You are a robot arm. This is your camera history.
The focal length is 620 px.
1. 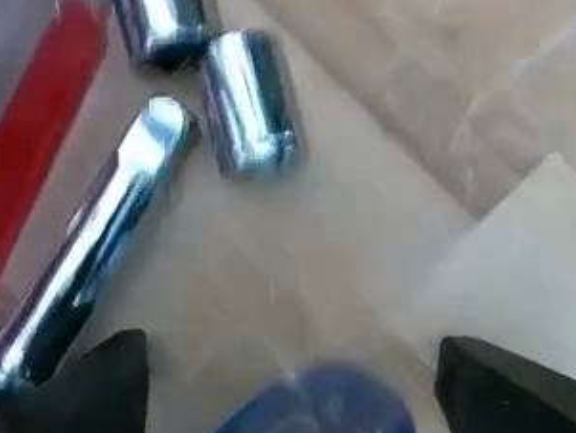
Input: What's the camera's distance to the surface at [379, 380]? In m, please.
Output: 0.108m
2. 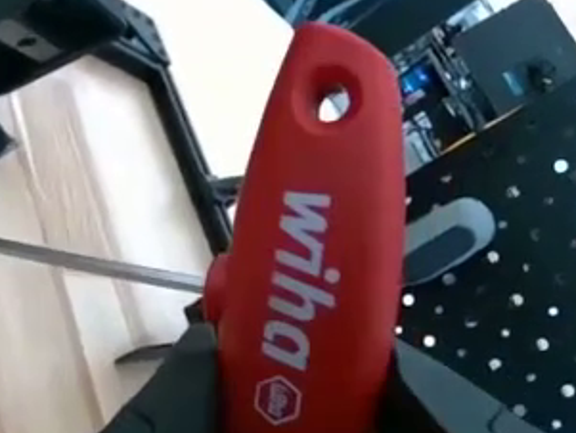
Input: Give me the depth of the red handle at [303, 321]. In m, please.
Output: 0.083m
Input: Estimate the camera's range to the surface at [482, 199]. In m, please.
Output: 0.326m
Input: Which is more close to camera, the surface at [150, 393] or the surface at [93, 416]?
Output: The surface at [150, 393]
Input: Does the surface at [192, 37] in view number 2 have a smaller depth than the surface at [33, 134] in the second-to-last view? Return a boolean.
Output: False
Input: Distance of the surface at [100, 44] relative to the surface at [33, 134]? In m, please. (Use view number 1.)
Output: 0.020m
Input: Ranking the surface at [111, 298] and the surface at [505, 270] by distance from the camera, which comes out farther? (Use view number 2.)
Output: The surface at [111, 298]
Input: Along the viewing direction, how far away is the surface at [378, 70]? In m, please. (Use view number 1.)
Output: 0.114m
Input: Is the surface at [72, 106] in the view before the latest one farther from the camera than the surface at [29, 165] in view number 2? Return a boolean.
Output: False
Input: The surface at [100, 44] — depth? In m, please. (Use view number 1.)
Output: 0.107m
